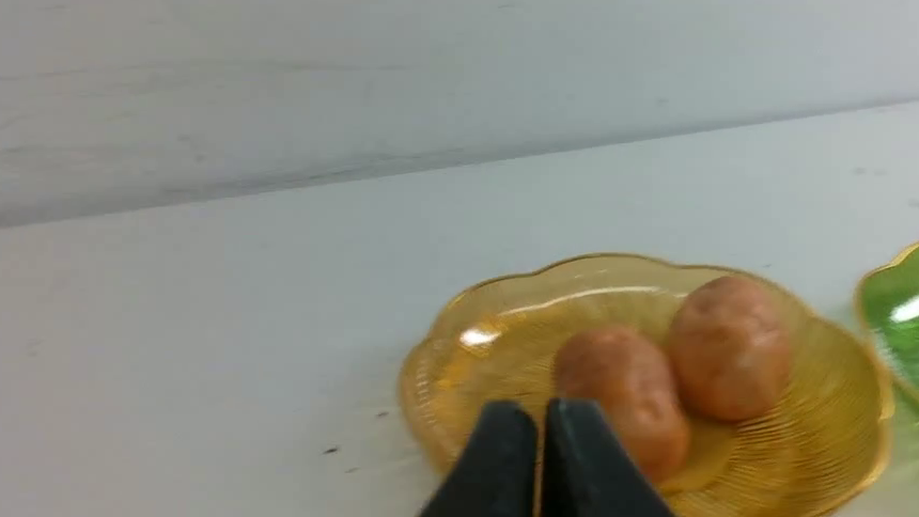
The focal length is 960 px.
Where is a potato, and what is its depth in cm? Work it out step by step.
Pixel: (612, 369)
Edges: (571, 337), (688, 445)
Apparent size = sqrt((688 - 571)^2 + (445 - 337)^2) = 159 px
Physical size: about 7.5 cm
Distance from the camera = focal length * physical size / apparent size = 960 * 7.5 / 159 = 45.3 cm
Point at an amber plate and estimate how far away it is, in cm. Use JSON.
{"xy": [778, 467], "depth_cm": 46.9}
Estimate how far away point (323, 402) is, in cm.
53.7
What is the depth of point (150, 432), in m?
0.52
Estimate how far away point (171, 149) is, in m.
0.76
